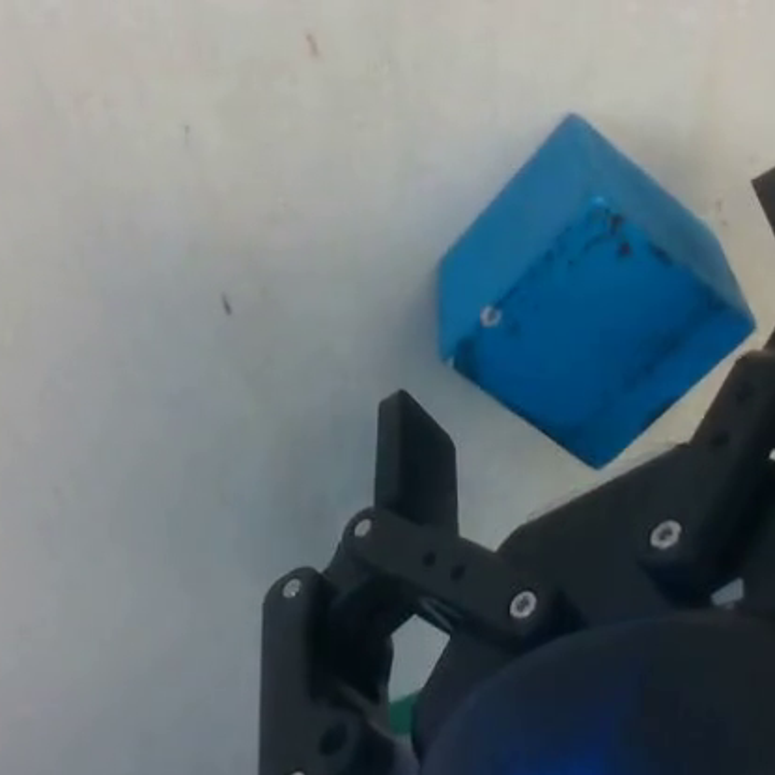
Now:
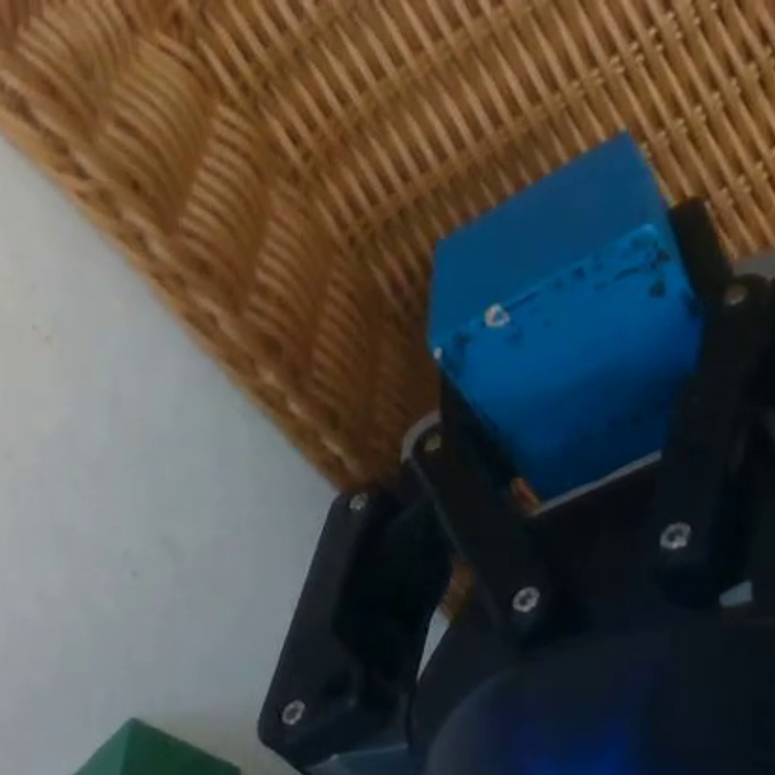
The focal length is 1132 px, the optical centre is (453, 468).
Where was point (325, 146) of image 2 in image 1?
out of view
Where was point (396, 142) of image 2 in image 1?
out of view
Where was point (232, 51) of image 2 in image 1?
out of view
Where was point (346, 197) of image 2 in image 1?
out of view
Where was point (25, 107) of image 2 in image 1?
out of view
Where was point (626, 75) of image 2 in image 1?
out of view
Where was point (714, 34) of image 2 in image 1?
out of view
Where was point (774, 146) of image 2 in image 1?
out of view
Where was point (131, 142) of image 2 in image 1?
out of view
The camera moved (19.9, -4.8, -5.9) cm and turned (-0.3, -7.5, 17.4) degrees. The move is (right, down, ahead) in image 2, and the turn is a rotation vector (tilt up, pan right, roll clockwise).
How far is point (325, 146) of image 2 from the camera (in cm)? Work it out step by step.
In image 1: out of view, so can't triangulate
Depth ≈ 29.6 cm
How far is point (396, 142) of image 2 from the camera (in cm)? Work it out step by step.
In image 1: out of view, so can't triangulate
Depth ≈ 29.6 cm
